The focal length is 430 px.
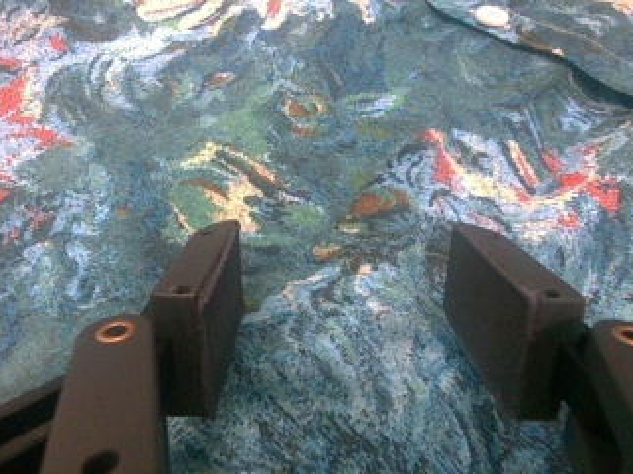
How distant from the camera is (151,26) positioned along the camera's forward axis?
0.523 ft

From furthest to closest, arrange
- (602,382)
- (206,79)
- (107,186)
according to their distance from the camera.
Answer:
(206,79) → (107,186) → (602,382)

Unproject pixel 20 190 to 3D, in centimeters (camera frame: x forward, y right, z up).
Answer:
(12.1, -8.6, 1.3)

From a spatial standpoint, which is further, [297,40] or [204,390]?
[297,40]

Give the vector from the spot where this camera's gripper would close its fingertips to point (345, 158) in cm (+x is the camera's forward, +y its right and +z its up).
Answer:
(2.1, 0.2, 3.2)

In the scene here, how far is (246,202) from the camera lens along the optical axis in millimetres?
125

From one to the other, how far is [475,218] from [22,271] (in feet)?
0.414

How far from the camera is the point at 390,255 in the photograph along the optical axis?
0.394ft

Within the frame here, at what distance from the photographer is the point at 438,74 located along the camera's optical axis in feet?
0.514

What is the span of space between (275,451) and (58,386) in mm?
50

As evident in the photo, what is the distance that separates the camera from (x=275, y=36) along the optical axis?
0.161 m

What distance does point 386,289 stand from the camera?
4.56 inches

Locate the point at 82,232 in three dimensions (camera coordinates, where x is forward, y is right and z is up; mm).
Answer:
(117, -65, 1)

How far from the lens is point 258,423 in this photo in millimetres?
98

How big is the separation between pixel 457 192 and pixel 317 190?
0.140 feet

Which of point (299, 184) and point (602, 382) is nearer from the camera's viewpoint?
point (602, 382)

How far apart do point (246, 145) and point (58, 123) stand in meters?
0.061

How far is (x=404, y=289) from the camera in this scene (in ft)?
0.380

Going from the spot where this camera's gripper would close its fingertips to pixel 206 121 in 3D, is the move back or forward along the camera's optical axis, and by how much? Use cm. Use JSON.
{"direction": "forward", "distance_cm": 2.5}

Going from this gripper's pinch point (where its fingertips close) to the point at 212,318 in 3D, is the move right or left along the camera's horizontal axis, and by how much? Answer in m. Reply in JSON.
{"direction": "left", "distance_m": 0.025}

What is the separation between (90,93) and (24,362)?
88 mm

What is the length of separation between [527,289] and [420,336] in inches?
1.36

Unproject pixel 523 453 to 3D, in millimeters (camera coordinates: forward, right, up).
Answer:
(84, 40, -42)

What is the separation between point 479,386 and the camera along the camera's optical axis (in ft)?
0.296

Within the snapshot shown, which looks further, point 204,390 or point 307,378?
point 307,378

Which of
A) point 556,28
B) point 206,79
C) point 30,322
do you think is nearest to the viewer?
point 30,322

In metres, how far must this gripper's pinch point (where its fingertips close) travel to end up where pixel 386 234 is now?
0.018
